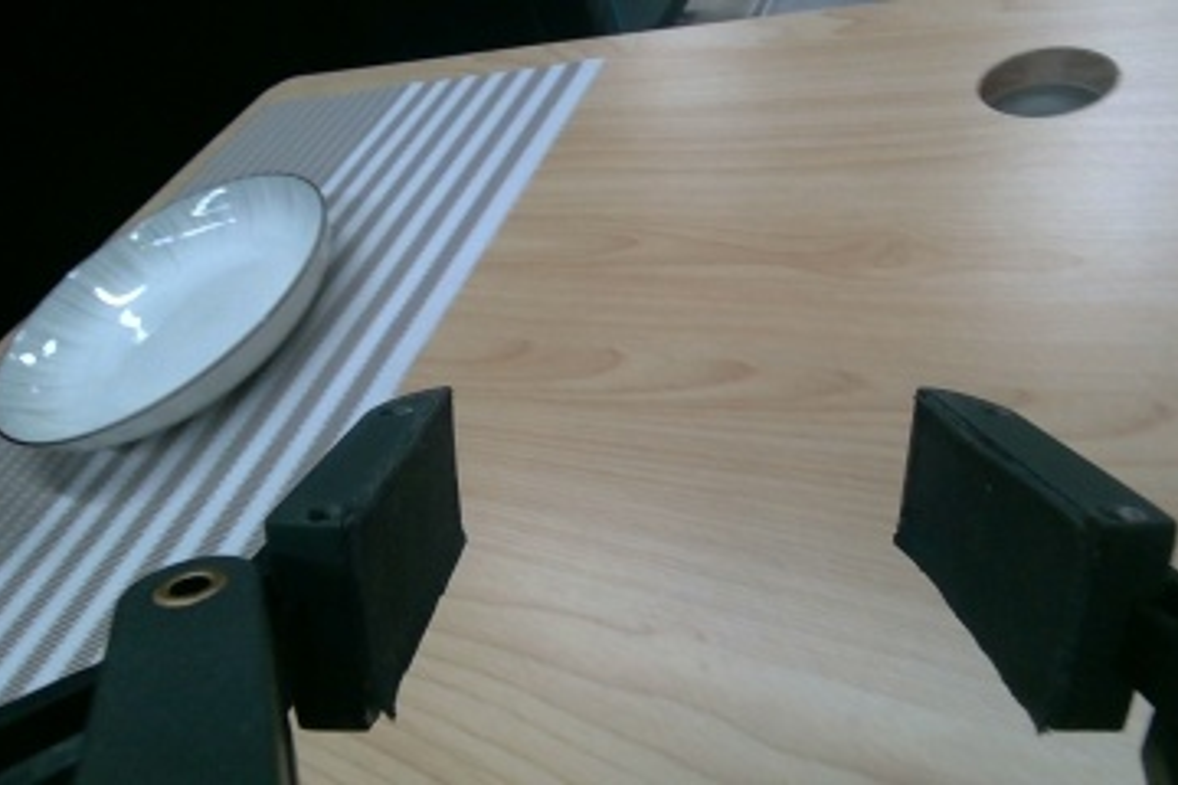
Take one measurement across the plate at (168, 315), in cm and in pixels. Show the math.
Actual span ≈ 17.4 cm
Edge pixels: (13, 440), (319, 194)
Apparent span = √((319 − 13)² + (440 − 194)²) = 393 px
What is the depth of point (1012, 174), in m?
0.262
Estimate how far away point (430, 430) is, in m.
0.089
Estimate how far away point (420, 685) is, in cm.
20.9
